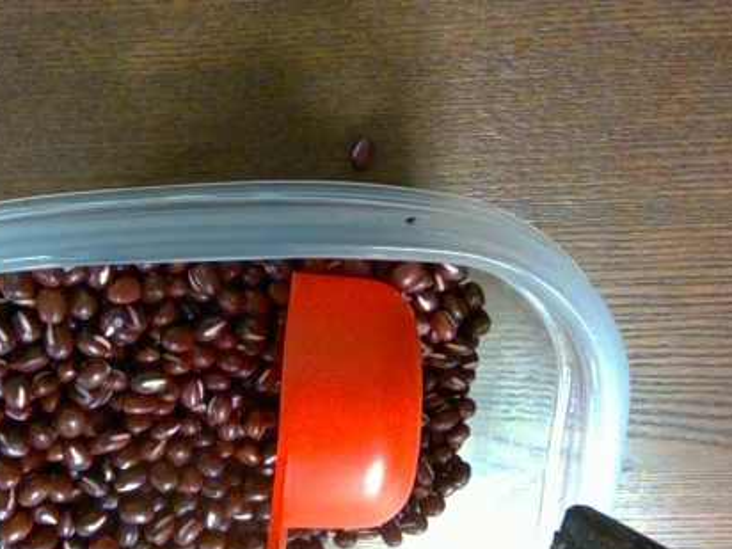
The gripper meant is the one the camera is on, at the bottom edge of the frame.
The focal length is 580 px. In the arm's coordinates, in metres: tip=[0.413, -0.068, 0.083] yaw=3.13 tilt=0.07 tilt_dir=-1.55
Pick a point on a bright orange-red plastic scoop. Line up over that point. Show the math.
Bright orange-red plastic scoop: pixel (340, 409)
Spot straight below the gripper: (282, 458)
Gap right in the image ≈ 0.011 m
Gap up in the image ≈ 0.009 m
Image right, in the arm's axes = (cos(yaw), sin(yaw)) = (cos(3.13), sin(3.13)) = (-1.000, 0.012)
Image up, in the arm's axes = (-sin(yaw), cos(yaw)) = (-0.012, -1.000)
Move = gap right * image right + gap up * image up = 0.011 * (-1.000, 0.012) + 0.009 * (-0.012, -1.000) = (-0.011, -0.009) m
Goal = tip + move = (0.413, -0.068) + (-0.011, -0.009) = (0.402, -0.077) m
Distance to move = sqrt((-0.011)^2 + (-0.009)^2) = 0.014 m
Lined up before the move (within 0.02 m)? 0.014 < 0.02, so yes
